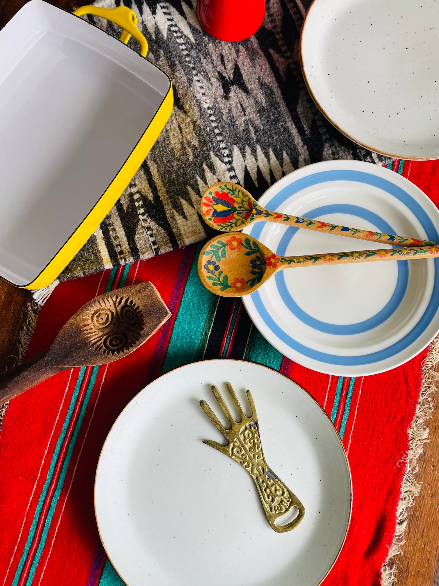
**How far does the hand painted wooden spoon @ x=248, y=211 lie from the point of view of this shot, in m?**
around 0.540 m

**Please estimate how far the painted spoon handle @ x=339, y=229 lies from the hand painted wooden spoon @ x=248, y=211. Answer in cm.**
around 9.1 cm

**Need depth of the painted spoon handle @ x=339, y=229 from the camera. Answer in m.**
around 0.542 m

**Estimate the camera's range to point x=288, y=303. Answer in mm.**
around 562 mm

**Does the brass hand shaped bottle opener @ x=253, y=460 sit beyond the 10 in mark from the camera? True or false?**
true

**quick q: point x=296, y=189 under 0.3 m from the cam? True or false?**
false

